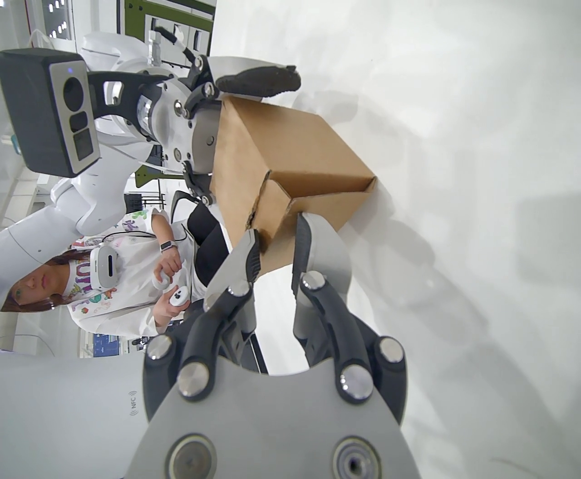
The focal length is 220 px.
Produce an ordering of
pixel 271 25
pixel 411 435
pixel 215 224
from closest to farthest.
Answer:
1. pixel 411 435
2. pixel 271 25
3. pixel 215 224

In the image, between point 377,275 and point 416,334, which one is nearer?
point 416,334

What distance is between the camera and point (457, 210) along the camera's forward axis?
0.103 m

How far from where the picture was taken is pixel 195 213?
87.4 cm

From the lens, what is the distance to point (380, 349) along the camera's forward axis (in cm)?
6.6

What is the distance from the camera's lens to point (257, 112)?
0.142 m

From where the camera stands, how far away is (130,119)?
0.189 meters

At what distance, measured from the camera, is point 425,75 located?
10.7cm

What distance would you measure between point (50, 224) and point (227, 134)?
46.4 cm

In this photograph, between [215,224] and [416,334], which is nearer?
[416,334]

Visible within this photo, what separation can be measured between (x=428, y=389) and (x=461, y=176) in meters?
0.124

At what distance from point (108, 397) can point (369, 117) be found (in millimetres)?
543

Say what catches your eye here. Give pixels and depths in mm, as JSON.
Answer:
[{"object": "carton", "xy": [290, 149], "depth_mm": 125}]

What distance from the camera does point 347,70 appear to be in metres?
0.151

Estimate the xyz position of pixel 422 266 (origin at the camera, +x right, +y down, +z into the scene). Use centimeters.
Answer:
(7.8, 2.1, 12.0)

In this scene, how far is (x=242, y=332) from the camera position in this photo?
82 millimetres

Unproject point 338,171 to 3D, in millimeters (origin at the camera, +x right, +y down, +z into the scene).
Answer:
(31, -34, 128)
